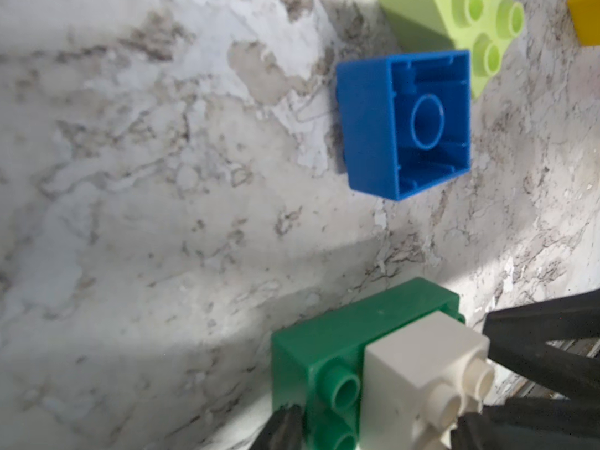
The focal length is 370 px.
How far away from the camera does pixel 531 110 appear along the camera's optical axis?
16.5 cm

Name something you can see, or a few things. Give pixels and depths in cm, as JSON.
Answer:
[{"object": "blue brick", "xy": [404, 123], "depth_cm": 9.0}]

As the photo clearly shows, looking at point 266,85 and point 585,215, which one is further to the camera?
point 585,215

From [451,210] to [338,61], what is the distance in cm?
7.7

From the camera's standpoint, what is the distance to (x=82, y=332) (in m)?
0.085

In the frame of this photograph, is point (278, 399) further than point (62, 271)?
Yes

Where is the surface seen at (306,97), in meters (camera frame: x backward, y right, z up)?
(-0.098, 0.002, 0.031)

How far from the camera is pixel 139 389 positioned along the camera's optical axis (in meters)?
0.094

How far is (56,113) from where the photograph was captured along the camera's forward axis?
7.4 centimetres

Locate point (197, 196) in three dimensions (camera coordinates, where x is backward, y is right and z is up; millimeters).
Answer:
(-90, -22, 6)

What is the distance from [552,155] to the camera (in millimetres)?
186

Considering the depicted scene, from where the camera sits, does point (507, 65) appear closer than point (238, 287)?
No

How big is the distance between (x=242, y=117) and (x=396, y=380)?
6.8 cm

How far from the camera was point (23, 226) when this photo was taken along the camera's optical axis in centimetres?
7.6

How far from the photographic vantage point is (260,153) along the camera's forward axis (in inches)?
3.76

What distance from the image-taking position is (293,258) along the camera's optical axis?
108 millimetres

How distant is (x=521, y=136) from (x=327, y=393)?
147 mm

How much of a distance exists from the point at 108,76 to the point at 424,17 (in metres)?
0.076
